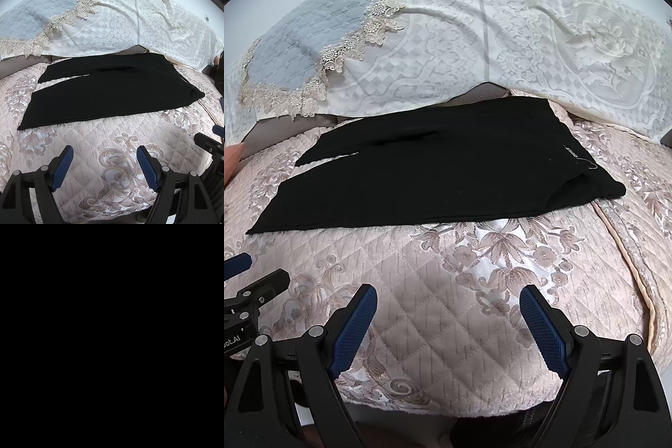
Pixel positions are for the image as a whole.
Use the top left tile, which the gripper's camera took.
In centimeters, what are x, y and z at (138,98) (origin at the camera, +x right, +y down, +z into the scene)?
(6.4, -3.3, 24.9)

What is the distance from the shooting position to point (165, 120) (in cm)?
21.6

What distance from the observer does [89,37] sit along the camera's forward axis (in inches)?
16.37

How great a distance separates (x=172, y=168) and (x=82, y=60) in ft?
1.570

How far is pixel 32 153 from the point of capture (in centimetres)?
14.1

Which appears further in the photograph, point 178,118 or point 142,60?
point 142,60

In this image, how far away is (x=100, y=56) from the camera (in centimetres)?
46.2

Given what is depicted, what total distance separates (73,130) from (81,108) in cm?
5.2

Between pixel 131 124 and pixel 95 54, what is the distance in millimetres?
431

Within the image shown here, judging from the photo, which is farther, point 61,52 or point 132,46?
point 132,46

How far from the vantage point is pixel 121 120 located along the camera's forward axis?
20.8cm

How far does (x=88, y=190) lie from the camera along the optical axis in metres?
0.119

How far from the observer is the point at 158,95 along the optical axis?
26.4 cm

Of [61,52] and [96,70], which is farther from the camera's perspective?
[61,52]

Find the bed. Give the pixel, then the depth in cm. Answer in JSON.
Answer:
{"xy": [88, 146], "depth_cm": 16.6}

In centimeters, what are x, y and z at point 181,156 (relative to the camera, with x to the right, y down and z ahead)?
(13.9, 8.4, 16.3)

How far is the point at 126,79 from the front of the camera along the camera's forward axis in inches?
11.85

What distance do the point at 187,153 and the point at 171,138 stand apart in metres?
0.053
